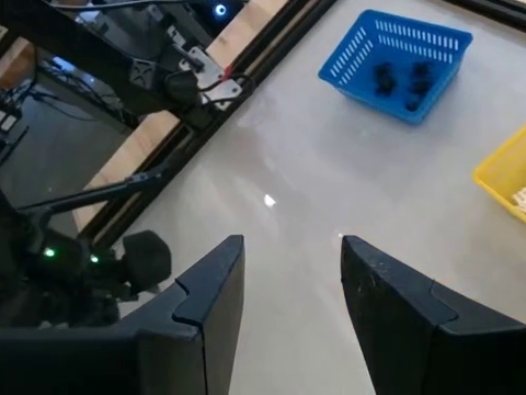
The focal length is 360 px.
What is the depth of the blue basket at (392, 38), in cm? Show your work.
True span ≈ 11.6 cm
Opposite edges: (373, 106), (411, 20)
Span in pixels = √((411 − 373)² + (106 − 20)²) = 94 px
Depth = focal length × true span ÷ span in pixels = 360 × 11.6 ÷ 94 = 44.4 cm
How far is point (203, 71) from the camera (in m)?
0.677
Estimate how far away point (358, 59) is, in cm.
50.8
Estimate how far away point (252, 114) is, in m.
0.601
